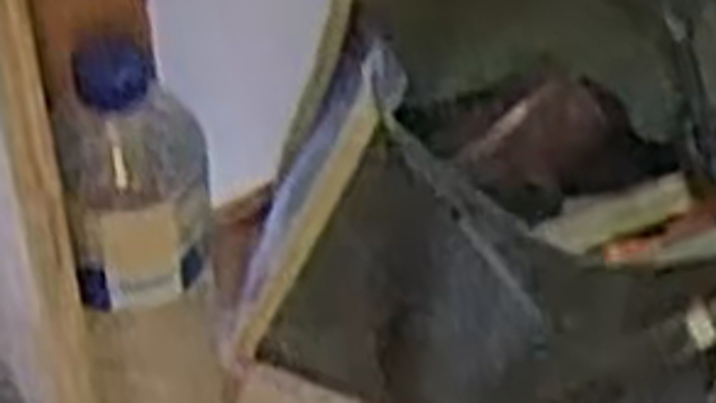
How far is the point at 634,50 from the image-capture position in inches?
36.96

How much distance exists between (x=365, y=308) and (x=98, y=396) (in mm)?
137

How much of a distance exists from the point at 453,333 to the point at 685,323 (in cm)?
10.3

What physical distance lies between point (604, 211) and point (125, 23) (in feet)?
0.869

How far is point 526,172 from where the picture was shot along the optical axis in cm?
92.1

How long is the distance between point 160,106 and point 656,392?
265 mm

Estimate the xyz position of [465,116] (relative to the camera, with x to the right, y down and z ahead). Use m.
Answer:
(0.053, -0.042, 0.918)

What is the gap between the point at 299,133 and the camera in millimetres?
934

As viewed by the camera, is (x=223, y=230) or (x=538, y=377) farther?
(x=223, y=230)

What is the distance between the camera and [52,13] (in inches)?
29.95

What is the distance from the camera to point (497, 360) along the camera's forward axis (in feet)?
2.740

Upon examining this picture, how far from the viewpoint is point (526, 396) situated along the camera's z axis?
87.0cm

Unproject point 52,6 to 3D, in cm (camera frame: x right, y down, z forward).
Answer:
(-12.7, -8.1, 75.9)

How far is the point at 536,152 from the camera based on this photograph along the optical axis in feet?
3.020

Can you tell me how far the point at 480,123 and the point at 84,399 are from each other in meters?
0.237

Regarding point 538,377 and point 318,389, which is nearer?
point 538,377

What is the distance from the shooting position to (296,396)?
0.954 m

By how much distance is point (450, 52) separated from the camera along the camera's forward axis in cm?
95.6

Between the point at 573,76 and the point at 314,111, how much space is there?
13.7 cm

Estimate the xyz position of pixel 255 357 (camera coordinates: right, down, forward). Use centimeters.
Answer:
(-5.4, 8.1, 96.5)
